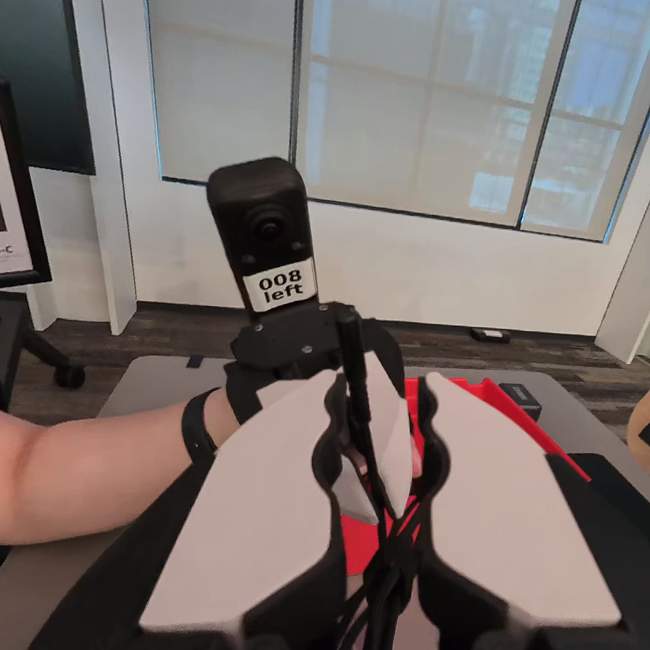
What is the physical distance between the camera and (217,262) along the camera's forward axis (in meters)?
2.969

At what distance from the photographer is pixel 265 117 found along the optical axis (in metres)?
2.800

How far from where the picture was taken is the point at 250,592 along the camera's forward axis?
6.3 centimetres

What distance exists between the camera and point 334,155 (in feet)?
9.467

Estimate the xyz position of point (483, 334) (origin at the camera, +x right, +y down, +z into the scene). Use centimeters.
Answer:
(115.8, 9.4, 308.9)

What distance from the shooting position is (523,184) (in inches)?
118.44

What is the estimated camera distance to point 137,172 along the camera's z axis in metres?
2.776

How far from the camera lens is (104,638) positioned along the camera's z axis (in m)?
0.059

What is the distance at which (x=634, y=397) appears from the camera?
2.444 metres

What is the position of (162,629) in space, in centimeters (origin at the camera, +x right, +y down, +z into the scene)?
(-2.3, 4.3, 6.0)

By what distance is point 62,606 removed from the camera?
0.065m

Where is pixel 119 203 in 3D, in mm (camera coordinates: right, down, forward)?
(-1056, -593, 2718)

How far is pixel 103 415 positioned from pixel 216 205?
0.473m

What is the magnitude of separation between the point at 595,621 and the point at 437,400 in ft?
0.201
